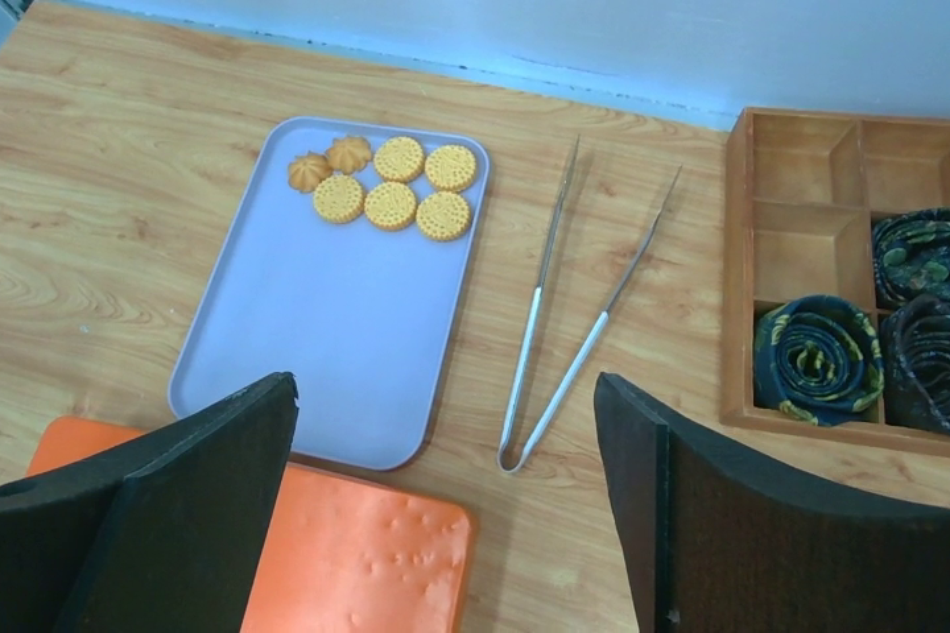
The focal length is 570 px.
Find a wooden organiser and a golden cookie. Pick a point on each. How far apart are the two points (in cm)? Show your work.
Wooden organiser: at (830, 172), depth ≈ 48.6 cm
Golden cookie: at (399, 158), depth ≈ 52.6 cm
Difference in the image plane ≈ 37.7 cm
Depth difference = 52.6 - 48.6 = 4.0 cm
Straight-line distance = sqrt(difference in the image plane^2 + depth difference^2) = sqrt(37.7^2 + 4.0^2) = 37.9 cm
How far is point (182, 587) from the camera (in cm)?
9.1
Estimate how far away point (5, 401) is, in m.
0.493
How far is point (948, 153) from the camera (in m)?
0.466
